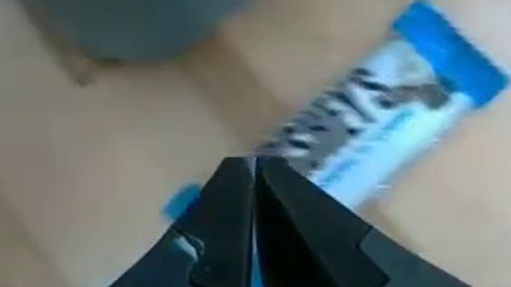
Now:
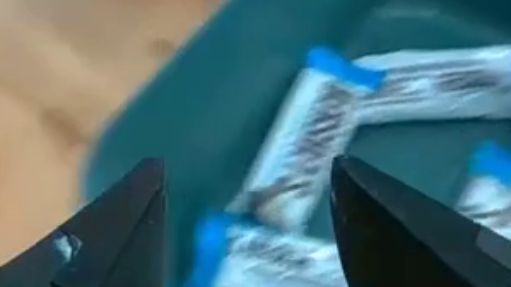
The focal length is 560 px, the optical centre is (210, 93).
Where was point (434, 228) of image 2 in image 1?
on the gripper
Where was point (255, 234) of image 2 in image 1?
out of view
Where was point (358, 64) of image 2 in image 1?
out of view
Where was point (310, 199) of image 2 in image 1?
out of view
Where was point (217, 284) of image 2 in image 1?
out of view
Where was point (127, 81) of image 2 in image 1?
out of view
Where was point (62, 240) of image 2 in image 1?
on the gripper
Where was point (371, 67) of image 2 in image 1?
out of view
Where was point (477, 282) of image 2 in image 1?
on the gripper
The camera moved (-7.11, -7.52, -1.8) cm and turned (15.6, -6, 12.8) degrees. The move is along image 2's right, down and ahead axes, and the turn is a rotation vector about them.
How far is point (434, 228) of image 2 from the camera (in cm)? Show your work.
In image 1: it moves with the camera, so can't triangulate
Depth by eye ≈ 7.5 cm
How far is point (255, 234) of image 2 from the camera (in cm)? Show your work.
In image 1: out of view, so can't triangulate
Depth by eye ≈ 21.1 cm
